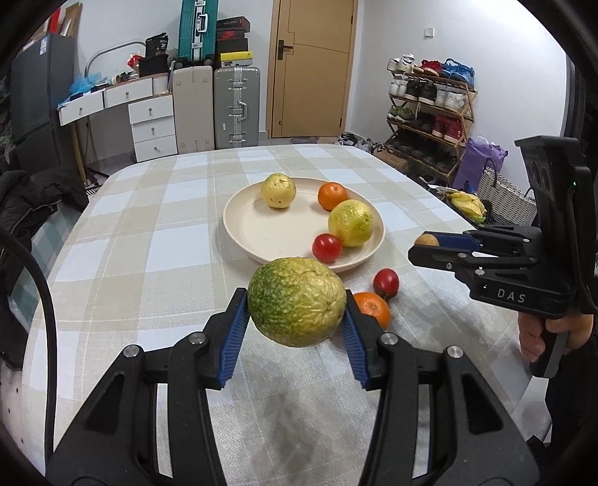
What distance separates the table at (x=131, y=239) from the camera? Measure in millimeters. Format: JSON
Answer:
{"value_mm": 273}
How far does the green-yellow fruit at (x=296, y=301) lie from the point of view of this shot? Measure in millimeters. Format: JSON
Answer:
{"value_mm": 96}
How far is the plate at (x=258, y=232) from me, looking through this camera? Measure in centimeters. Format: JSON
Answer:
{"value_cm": 30.6}
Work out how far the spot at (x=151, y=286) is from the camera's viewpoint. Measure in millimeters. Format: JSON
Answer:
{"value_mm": 218}
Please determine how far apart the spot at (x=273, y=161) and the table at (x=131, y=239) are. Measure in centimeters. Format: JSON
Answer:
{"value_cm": 36.5}
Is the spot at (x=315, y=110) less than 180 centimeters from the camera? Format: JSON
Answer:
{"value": false}
